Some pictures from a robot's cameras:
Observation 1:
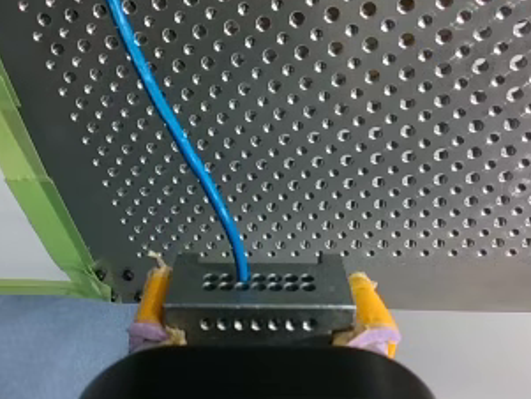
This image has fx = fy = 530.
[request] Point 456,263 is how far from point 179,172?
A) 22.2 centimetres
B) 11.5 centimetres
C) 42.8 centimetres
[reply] A
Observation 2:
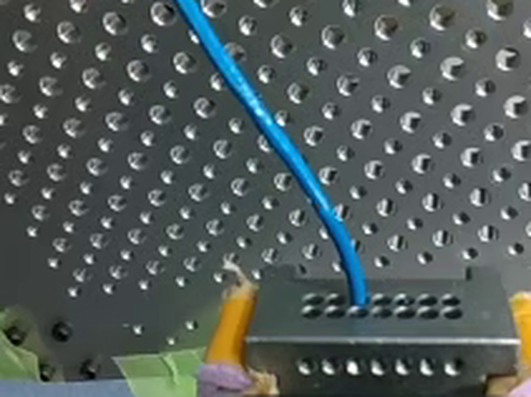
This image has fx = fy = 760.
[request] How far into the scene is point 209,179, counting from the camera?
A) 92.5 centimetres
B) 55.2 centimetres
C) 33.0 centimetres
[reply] C
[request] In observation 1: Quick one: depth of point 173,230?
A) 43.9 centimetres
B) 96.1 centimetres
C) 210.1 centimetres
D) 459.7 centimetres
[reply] A
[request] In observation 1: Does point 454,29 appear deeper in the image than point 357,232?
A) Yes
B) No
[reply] B
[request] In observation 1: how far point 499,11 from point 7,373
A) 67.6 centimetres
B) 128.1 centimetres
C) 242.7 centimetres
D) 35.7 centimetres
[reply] A
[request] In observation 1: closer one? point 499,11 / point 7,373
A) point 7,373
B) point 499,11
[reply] B
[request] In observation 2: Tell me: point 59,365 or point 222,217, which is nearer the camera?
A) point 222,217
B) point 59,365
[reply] A
